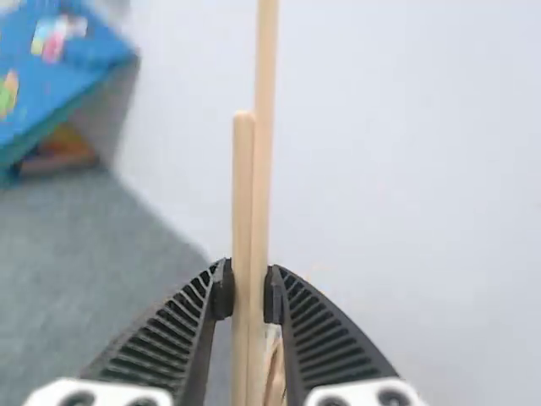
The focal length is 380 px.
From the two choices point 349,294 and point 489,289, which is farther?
point 349,294

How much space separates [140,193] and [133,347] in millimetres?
520

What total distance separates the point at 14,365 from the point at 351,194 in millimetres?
353

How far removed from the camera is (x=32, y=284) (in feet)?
1.306

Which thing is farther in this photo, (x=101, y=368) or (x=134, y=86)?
(x=134, y=86)

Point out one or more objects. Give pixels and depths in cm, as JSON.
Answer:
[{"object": "white wall", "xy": [407, 152], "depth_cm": 36.6}]

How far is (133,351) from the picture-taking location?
0.285 feet

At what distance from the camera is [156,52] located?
0.490m

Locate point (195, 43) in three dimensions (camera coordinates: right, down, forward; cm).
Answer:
(-9.9, -19.0, 45.6)

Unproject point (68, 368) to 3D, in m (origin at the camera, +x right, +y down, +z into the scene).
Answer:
(-0.195, 0.152, 0.352)

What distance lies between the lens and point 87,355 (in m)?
0.369

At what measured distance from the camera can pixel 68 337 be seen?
0.374 meters

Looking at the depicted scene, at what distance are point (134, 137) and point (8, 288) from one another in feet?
0.838

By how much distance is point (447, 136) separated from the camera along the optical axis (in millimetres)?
346

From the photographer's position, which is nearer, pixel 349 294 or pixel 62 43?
pixel 349 294

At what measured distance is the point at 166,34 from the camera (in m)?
0.474

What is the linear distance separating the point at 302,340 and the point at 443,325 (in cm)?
35.3

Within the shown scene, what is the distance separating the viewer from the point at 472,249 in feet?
1.187
